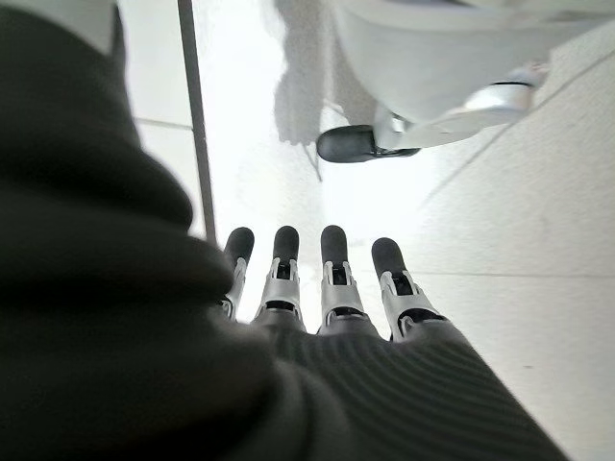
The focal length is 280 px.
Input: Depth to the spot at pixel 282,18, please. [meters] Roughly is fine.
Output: 0.44 meters
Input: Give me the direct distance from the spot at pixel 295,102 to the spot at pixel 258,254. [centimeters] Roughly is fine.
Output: 27 centimeters
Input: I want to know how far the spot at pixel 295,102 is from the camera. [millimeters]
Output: 468 millimeters
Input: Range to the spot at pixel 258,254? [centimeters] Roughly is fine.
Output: 54 centimeters
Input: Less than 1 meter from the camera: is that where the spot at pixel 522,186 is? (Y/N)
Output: Y
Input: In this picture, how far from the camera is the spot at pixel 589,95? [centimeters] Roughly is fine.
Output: 39 centimeters
